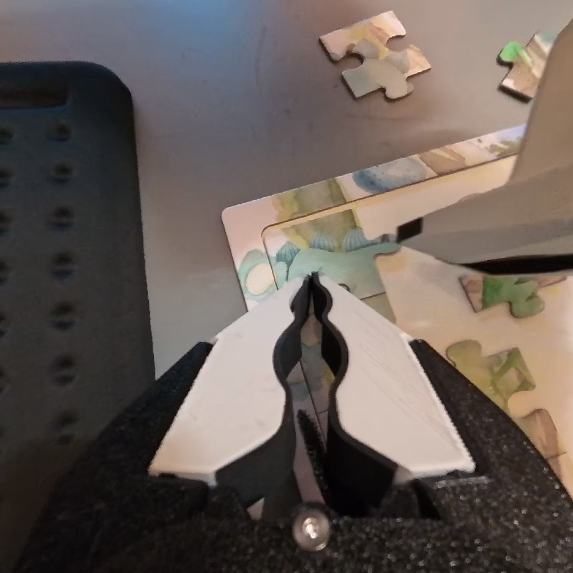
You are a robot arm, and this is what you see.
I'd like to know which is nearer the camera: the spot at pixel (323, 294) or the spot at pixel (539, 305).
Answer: the spot at pixel (323, 294)
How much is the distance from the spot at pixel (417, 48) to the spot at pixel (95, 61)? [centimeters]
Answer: 18.0 cm
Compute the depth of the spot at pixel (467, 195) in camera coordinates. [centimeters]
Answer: 16.7 cm
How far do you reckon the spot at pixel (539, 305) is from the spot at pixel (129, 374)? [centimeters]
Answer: 18.2 cm
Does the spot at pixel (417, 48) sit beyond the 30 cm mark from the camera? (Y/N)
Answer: N
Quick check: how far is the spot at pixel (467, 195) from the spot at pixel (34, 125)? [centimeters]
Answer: 20.5 cm
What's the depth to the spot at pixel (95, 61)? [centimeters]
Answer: 21.0 cm
